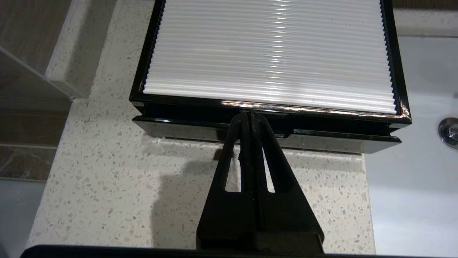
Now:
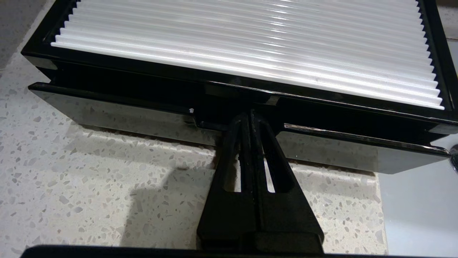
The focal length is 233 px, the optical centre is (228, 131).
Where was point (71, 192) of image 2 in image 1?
[153, 181]
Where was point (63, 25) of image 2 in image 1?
[146, 77]
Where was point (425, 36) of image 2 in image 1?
[387, 59]
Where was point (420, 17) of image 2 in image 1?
[385, 44]
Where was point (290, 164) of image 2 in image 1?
[300, 151]
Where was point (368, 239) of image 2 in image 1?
[356, 198]
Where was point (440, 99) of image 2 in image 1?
[394, 106]
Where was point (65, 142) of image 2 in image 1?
[141, 148]
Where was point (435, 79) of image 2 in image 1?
[392, 91]
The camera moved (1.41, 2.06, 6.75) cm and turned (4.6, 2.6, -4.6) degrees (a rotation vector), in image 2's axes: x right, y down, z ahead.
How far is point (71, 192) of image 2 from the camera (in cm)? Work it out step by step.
Match in image 1: (153, 181)
Lens distortion: small
Without the rotation = (153, 181) rotated by (-4.6, -2.6, 4.6) degrees = (135, 195)
Disparity in x = 135 - 71 = 64 px
Pixels from centre = 135 - 228 = -93 px
Depth = (focal length × move right - pixels from centre × move ahead) / disparity = (233 × 1.41 - (-93) × 6.75) / 64 = (328.53 - (-627.75)) / 64 = 956.28 / 64 = 14.9 cm
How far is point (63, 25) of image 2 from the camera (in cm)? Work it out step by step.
Match in image 1: (146, 77)
Lens distortion: small
Without the rotation = (146, 77) rotated by (-4.6, -2.6, 4.6) degrees = (139, 89)
Disparity in x = 139 - 63 = 76 px
Pixels from centre = 139 - 228 = -89 px
Depth = (focal length × move right - pixels from centre × move ahead) / disparity = (233 × 1.41 - (-89) × 6.75) / 76 = (328.53 - (-600.75)) / 76 = 929.28 / 76 = 12.2 cm
